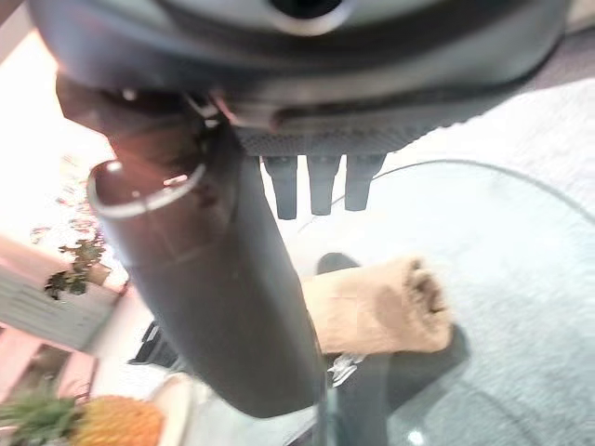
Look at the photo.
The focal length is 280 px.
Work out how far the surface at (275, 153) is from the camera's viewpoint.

7.4 centimeters

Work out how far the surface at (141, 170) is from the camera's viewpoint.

5.6 centimeters

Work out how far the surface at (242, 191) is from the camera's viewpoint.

6.3 centimeters

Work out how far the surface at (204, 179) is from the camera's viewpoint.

5.5 centimeters

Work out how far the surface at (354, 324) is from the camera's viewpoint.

25.7 centimeters

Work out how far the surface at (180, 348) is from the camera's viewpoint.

7.7 centimeters

